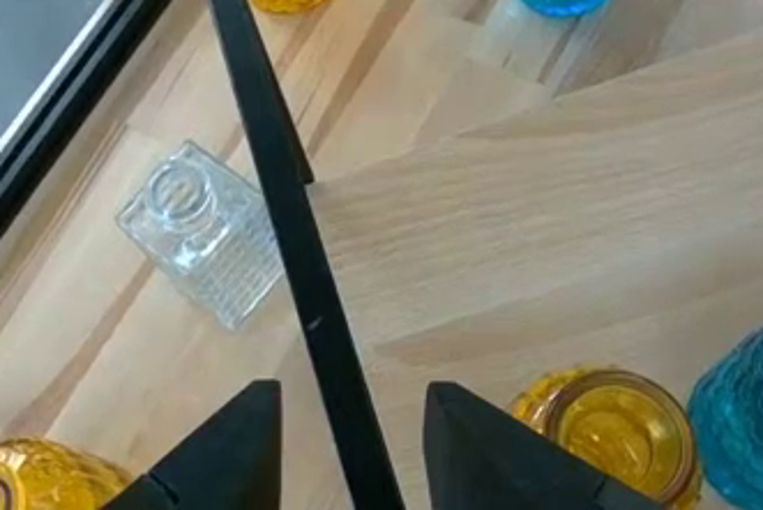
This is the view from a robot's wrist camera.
depth at the yellow vase at (605, 414):
18.6 centimeters
forward end effector travel left to the small amber vase at (31, 485):
14.2 centimeters
the yellow vase at (605, 414) horizontal side vs hand:
Right
sideways and up-down end effector shift to the small amber vase at (31, 485):
Left 11.1 centimeters and down 11.2 centimeters
